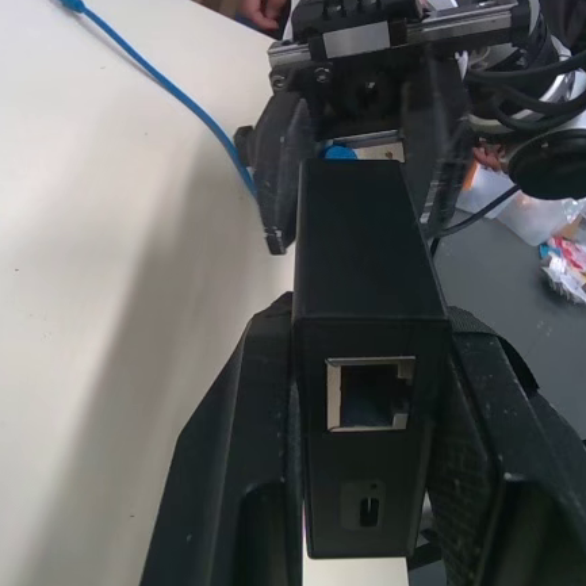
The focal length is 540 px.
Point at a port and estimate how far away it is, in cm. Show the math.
Location: (370, 389)
Edge pixels: (328, 394), (410, 394)
Apparent span = 410 − 328 = 82 px
Actual span ≈ 1.1 cm
Distance from the camera = focal length × actual span / apparent span = 540 × 1.1 / 82 = 7.2 cm
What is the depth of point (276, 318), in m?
0.083
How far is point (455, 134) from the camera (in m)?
0.144
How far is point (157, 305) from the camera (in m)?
0.210
